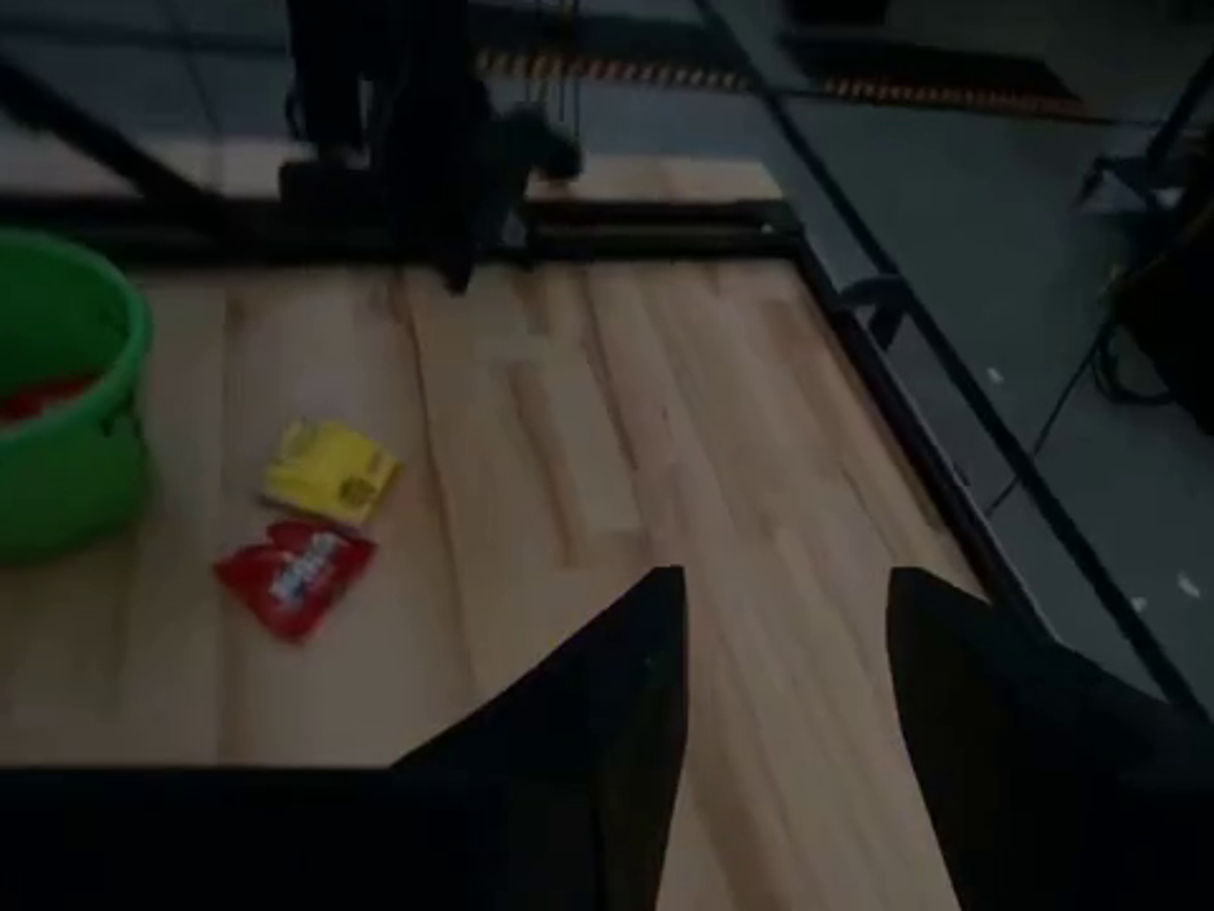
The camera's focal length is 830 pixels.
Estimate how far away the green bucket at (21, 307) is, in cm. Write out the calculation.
Actual size ≈ 18.4 cm
Edge pixels: (26, 234), (26, 560)
Apparent size = 560 − 234 = 326 px
Depth = focal length × actual size ÷ apparent size = 830 × 18.4 ÷ 326 = 46.8 cm
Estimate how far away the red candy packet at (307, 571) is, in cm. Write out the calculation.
Actual size ≈ 5.8 cm
Edge pixels: (269, 533), (335, 600)
Apparent size = √((335 − 269)² + (600 − 533)²) = 94 px
Depth = focal length × actual size ÷ apparent size = 830 × 5.8 ÷ 94 = 51.2 cm
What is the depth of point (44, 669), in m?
0.44
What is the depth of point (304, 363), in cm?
62.4
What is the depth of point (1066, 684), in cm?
7.2
